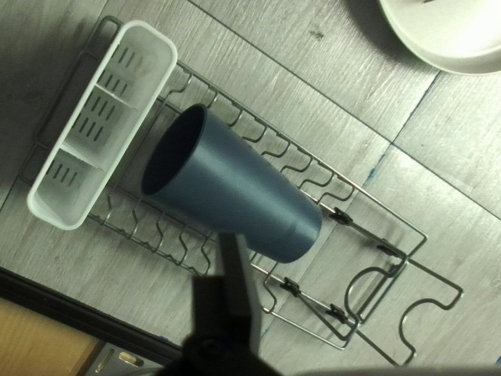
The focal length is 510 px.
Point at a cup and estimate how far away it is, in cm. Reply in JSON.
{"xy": [211, 178], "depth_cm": 39.5}
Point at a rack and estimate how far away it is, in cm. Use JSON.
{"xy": [180, 241], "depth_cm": 51.2}
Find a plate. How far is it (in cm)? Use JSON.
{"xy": [470, 36], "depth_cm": 49.5}
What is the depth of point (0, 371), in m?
0.522
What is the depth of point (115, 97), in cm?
42.3
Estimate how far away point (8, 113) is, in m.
0.441
